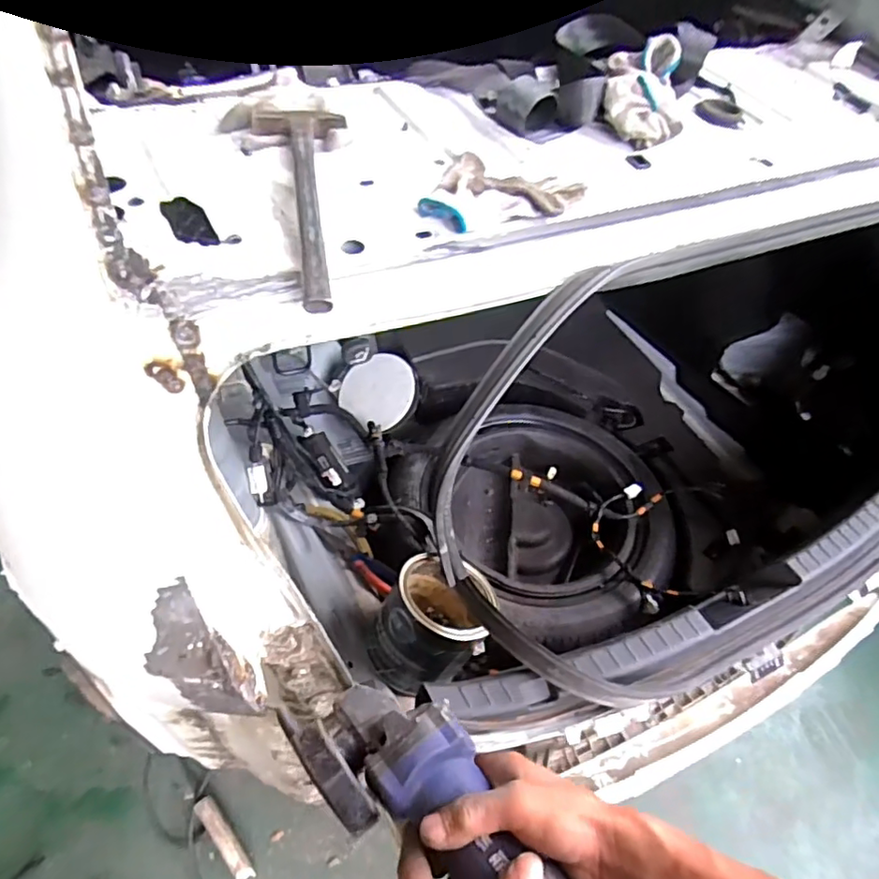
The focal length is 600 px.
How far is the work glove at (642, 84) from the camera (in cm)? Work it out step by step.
Edge pixels: (651, 37), (651, 147)
Real size ≈ 14.3 cm
Apparent size = 147 − 37 = 110 px
Distance from the camera = focal length × real size / apparent size = 600 × 14.3 / 110 = 78.0 cm
